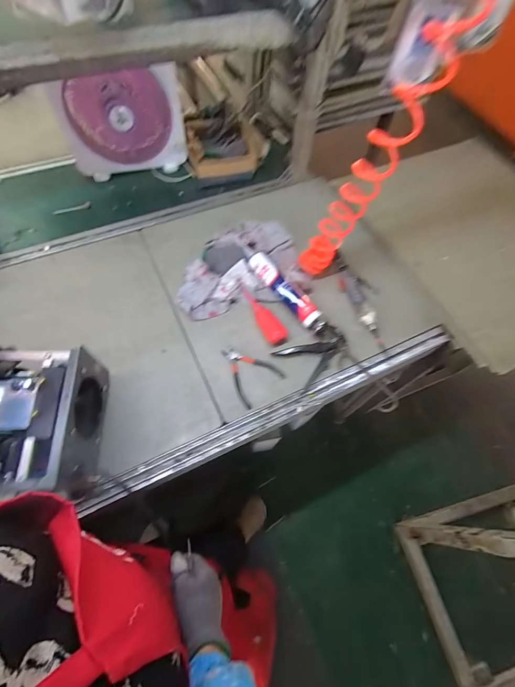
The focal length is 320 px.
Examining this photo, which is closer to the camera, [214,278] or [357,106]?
[214,278]

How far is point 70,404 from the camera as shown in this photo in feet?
1.776

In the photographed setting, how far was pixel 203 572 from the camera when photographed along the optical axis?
48.6 centimetres

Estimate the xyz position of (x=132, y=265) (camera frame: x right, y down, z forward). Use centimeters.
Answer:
(-33.4, -20.8, 86.3)

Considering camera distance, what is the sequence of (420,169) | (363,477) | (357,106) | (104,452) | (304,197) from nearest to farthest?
(104,452) < (304,197) < (420,169) < (357,106) < (363,477)

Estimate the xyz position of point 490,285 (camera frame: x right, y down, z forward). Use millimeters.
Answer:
(623, -156, 864)

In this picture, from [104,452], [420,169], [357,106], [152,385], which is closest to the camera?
[104,452]

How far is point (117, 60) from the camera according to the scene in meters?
0.630

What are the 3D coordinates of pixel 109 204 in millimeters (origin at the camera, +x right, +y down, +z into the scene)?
(-440, -415, 965)

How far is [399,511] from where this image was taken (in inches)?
53.67

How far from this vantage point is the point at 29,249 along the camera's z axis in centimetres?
86.2

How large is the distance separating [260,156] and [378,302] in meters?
0.634

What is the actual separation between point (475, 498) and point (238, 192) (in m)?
1.475

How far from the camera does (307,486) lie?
1318 millimetres

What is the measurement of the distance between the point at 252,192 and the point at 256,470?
1.056m

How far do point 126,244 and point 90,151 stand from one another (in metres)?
0.379

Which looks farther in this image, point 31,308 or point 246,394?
point 31,308

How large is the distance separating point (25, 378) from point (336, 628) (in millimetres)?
1413

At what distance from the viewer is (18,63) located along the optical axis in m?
0.560

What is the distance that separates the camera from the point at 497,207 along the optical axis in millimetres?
970

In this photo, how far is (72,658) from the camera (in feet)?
0.614

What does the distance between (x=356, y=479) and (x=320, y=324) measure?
1.027 m

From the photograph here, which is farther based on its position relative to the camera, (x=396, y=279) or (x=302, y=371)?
(x=396, y=279)
